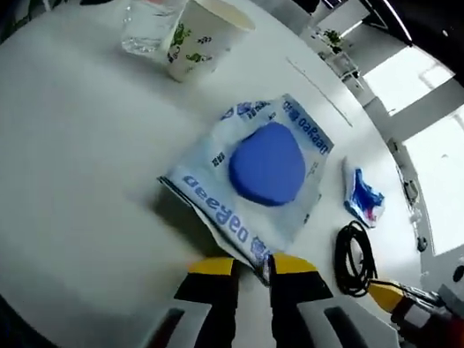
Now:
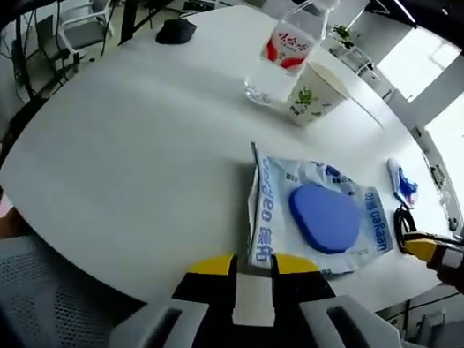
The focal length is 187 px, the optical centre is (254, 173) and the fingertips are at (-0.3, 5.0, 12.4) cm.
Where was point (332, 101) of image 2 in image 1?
[213, 32]
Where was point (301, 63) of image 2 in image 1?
out of view
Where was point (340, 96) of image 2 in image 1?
[230, 26]
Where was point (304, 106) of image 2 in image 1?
[177, 47]
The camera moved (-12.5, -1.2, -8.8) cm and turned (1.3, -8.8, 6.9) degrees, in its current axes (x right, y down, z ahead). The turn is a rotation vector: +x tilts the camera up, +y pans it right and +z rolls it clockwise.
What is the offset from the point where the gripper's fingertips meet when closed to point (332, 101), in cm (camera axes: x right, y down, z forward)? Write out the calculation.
Same point in image 1: (213, 32)
Lens distortion: too large to triangulate
Estimated depth: about 20.7 cm
Right of the camera: about 9.8 cm
Down from the camera: about -9.1 cm
Offset = (right, down, depth) - fingertips = (9.8, -9.1, 20.7) - (-0.3, 5.0, 12.4) = (10.1, -14.1, 8.3) cm
Is that point where the fingertips would close? no
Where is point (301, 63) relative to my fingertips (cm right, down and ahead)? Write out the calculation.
Same point in image 1: out of view, so can't triangulate
Estimated depth: about 18.3 cm
Right of the camera: about 5.4 cm
Down from the camera: about -12.7 cm
Offset = (right, down, depth) - fingertips = (5.4, -12.7, 18.3) - (-0.3, 5.0, 12.4) = (5.7, -17.7, 5.9) cm
Is that point where the fingertips would close? no
